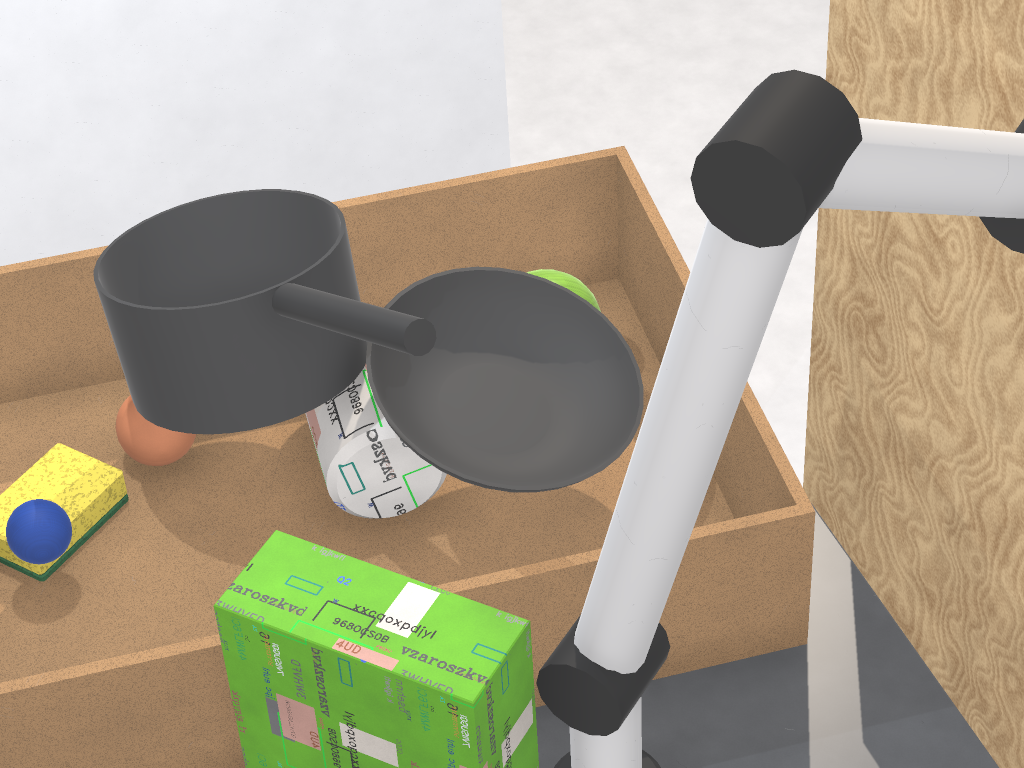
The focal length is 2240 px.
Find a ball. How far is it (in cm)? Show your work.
Pixel: (38, 531)
Edge pixels: (39, 499), (39, 563)
Apparent span = 563 - 499 = 64 px
Actual span ≈ 4.2 cm
Depth = focal length * actual span / apparent span = 2240 * 4.2 / 64 = 147.0 cm
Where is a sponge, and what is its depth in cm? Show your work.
Pixel: (70, 489)
Edge pixels: (22, 476), (85, 541)
Apparent span = sqrt((85 - 22)^2 + (541 - 476)^2) = 91 px
Actual span ≈ 6.5 cm
Depth = focal length * actual span / apparent span = 2240 * 6.5 / 91 = 160.0 cm
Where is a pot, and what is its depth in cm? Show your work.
Pixel: (249, 336)
Edge pixels: (117, 351), (354, 272)
Apparent span = sqrt((354 - 117)^2 + (351 - 272)^2) = 250 px
Actual span ≈ 16.4 cm
Depth = focal length * actual span / apparent span = 2240 * 16.4 / 250 = 146.9 cm
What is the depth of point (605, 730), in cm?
123.6
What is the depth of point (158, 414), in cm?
147.5
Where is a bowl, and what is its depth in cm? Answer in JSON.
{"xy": [509, 381], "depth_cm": 153.8}
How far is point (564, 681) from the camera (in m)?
1.228
